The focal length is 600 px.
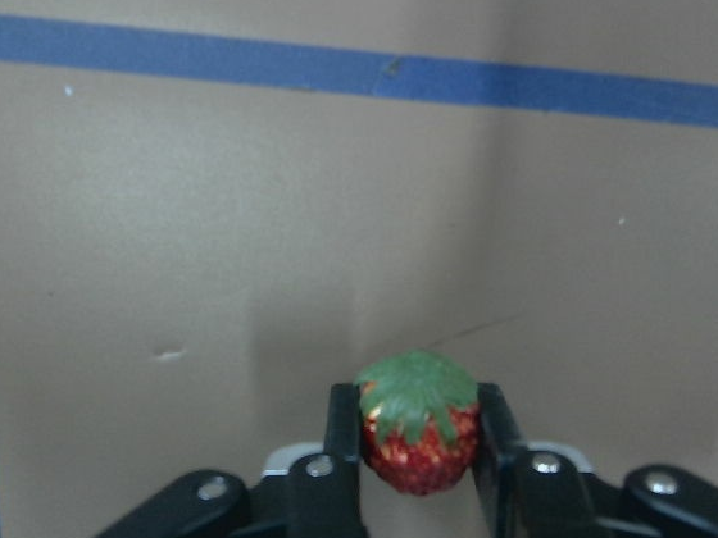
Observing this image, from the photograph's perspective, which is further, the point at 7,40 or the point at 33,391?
the point at 33,391

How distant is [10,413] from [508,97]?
14.9cm

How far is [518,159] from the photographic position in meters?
0.146

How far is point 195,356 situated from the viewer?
155 millimetres

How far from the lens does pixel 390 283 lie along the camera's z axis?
15.3 cm

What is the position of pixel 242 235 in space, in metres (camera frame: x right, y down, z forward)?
(-0.028, -0.008, 0.147)

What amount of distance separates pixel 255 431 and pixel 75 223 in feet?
0.229

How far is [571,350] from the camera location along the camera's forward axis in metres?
0.160

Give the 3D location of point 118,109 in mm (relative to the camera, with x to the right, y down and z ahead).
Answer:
(-55, -36, 138)

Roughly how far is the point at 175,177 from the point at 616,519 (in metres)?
0.117

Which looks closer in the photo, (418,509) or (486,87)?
(486,87)

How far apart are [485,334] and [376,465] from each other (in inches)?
1.87

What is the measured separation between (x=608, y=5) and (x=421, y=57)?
45 mm

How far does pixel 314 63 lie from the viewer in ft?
0.452

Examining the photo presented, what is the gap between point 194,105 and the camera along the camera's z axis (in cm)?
13.9

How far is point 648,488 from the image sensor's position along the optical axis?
0.101m

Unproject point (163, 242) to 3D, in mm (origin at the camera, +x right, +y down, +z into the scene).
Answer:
(-47, -6, 147)

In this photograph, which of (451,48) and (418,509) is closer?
(451,48)

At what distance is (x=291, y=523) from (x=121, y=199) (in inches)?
3.51

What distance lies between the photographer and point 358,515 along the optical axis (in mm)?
93

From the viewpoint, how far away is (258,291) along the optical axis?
151 mm
